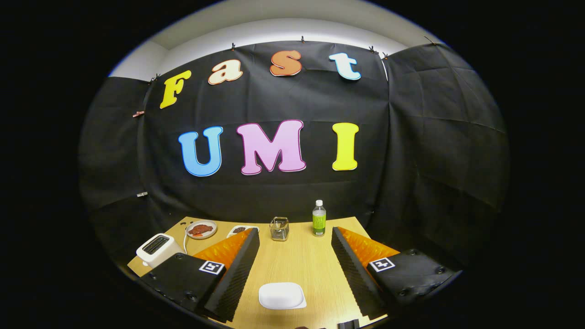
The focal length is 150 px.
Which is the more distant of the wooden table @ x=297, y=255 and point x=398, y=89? point x=398, y=89
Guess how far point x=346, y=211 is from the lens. about 92.2 centimetres
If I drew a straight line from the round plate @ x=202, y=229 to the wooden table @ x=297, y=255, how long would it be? about 57.6 centimetres
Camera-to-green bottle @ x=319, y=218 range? about 62.0 centimetres
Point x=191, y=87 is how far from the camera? about 67.5 centimetres
